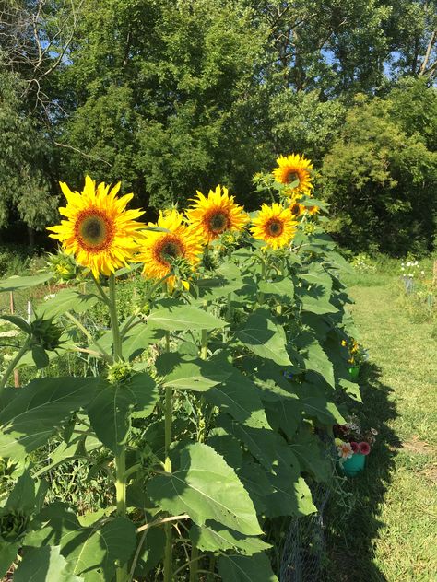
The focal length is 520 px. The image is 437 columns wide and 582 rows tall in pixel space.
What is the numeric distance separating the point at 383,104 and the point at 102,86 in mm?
9464

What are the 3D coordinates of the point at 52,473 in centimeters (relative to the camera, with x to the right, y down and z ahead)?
(-78, 86, 246)

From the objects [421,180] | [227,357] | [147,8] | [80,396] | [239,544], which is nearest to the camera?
[80,396]

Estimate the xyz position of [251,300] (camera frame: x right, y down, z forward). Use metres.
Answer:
(0.15, 0.04, 2.36)

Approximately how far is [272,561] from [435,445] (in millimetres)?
2517

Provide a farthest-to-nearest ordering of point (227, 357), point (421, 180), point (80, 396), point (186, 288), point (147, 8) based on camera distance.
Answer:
point (421, 180)
point (147, 8)
point (227, 357)
point (186, 288)
point (80, 396)

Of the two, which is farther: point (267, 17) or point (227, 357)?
point (267, 17)

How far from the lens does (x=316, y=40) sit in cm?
2144

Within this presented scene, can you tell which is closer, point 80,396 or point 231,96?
point 80,396

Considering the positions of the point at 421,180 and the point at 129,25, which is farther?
the point at 421,180

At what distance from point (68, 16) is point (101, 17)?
3.12 ft

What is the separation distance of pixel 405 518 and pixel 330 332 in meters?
1.22

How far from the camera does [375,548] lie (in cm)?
293

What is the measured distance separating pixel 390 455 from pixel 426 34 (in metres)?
25.3

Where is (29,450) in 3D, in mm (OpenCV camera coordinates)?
(-373, 316, 1032)

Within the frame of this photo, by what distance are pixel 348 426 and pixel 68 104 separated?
16286 mm

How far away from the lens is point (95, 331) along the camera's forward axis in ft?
11.1

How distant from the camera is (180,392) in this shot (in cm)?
249

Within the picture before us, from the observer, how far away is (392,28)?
76.7 feet

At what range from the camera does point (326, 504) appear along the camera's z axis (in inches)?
123

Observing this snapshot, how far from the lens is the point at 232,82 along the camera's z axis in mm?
16406

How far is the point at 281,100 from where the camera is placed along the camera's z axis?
18359 millimetres

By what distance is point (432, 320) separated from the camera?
8.56 m
